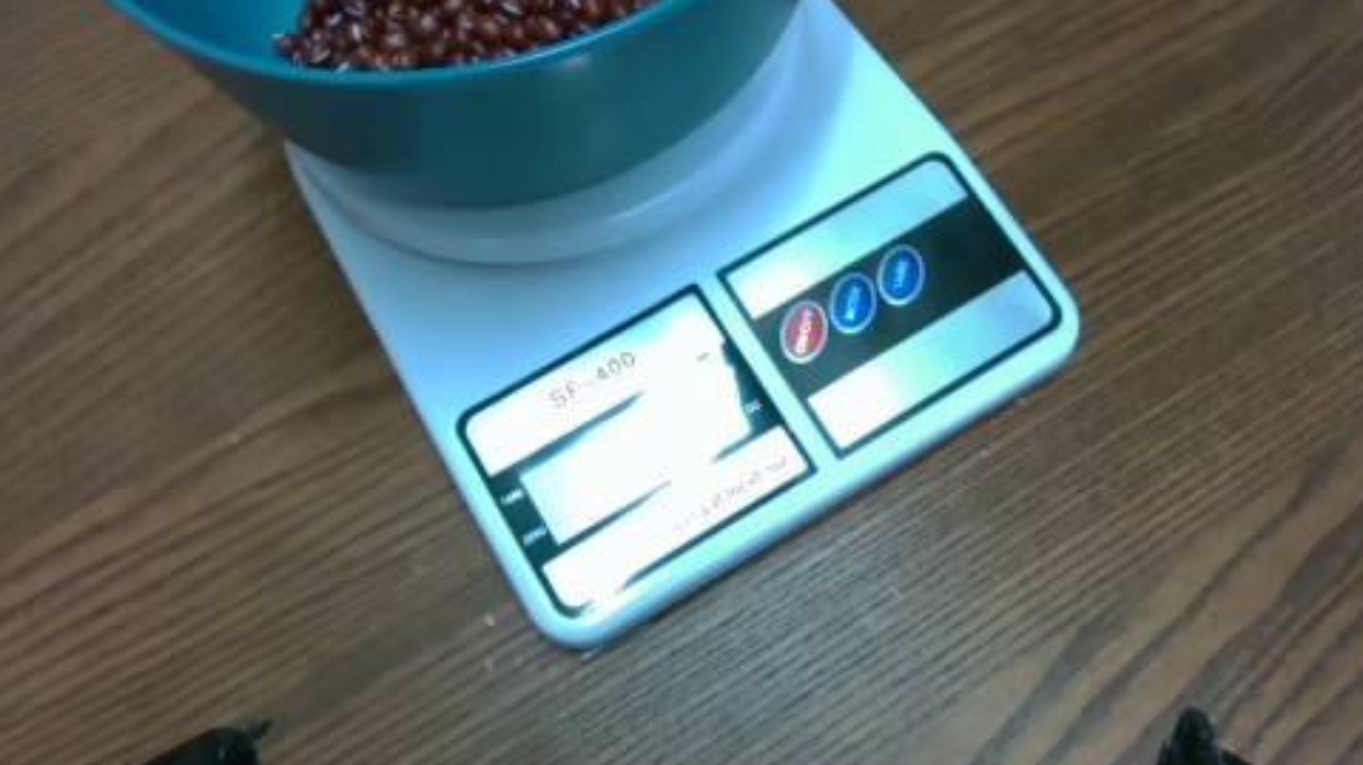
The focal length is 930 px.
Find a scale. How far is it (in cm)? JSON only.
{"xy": [695, 339], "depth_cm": 22.6}
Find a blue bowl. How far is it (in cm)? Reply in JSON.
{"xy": [505, 132], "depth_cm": 17.2}
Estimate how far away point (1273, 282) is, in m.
0.243
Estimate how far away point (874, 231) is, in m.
0.233
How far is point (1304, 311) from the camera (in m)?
0.240
